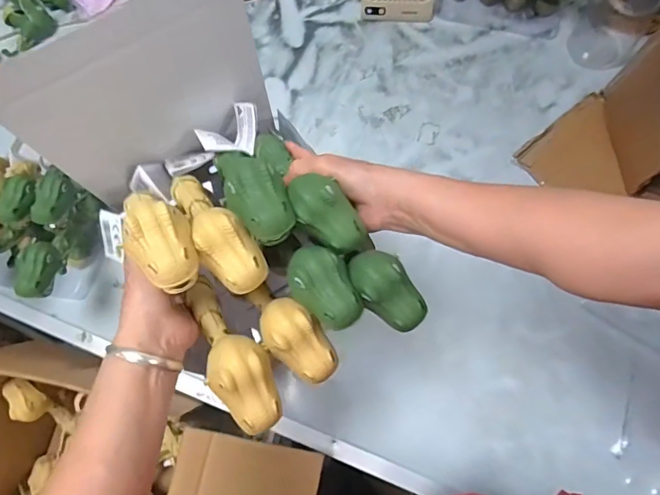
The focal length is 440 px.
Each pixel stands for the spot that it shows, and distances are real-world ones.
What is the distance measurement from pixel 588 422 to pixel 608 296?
0.445 metres

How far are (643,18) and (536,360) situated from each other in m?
0.584

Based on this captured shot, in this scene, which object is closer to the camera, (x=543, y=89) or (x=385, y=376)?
(x=385, y=376)

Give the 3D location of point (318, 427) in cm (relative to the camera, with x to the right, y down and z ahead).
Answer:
(-1.6, 25.6, 63.8)

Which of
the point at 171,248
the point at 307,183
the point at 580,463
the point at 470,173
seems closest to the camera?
the point at 171,248

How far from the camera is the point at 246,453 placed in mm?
550

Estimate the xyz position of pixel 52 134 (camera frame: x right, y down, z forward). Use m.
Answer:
(-0.238, -0.097, 0.371)

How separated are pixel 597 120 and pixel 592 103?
3.5 centimetres

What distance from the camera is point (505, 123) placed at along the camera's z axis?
753 millimetres

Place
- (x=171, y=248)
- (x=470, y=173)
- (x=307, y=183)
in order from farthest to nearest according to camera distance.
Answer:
(x=470, y=173)
(x=307, y=183)
(x=171, y=248)

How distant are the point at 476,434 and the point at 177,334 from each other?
1.531ft

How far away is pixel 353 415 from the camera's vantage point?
650 mm

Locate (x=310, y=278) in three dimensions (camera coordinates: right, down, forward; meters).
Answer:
(-0.015, 0.024, 0.341)

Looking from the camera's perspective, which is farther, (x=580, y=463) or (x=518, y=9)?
(x=518, y=9)

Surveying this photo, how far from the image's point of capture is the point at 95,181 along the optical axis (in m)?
0.441

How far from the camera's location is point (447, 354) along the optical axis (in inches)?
25.70

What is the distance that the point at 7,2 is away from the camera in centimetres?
87.3

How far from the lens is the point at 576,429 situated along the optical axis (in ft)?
2.048

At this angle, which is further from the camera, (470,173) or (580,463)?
(470,173)

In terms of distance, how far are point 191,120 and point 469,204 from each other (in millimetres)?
297

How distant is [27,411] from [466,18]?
1017 millimetres

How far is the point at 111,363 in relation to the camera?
0.311m

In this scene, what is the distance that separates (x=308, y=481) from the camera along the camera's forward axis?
553mm
